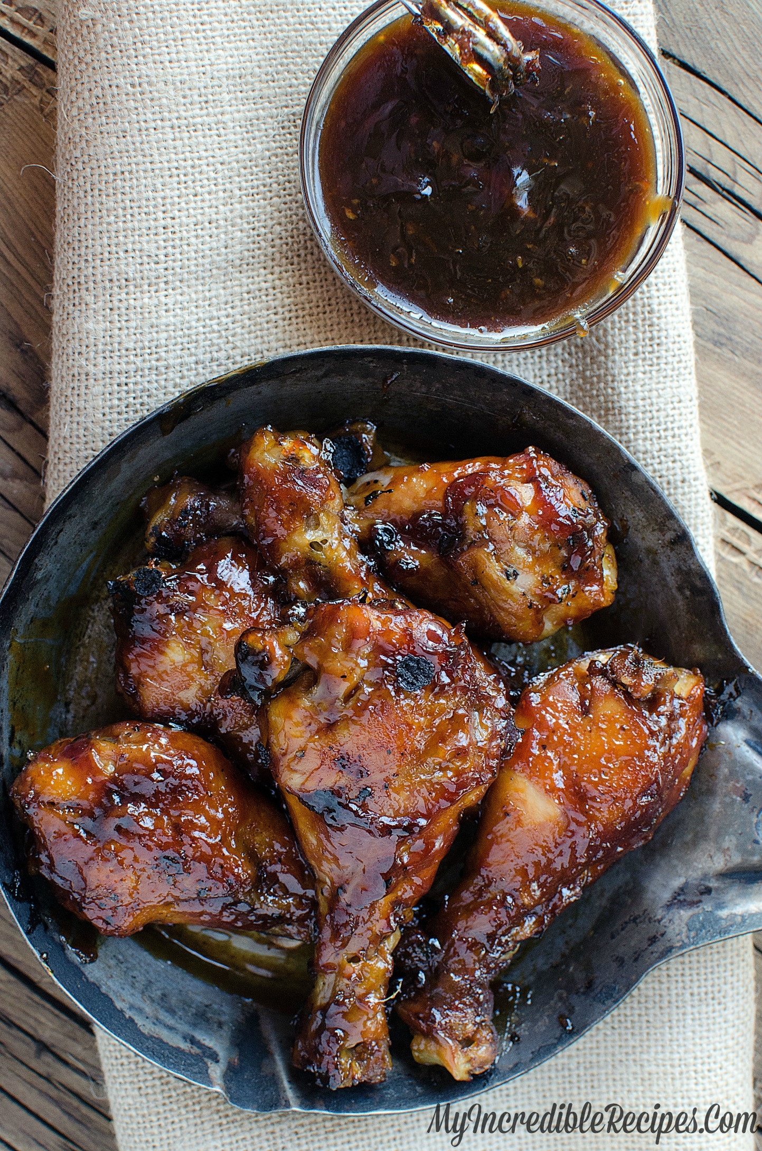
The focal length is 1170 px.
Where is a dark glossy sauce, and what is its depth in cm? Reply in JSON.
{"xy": [487, 176], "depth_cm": 31.1}
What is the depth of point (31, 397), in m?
0.380
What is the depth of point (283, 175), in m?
0.353
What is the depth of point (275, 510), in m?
0.309
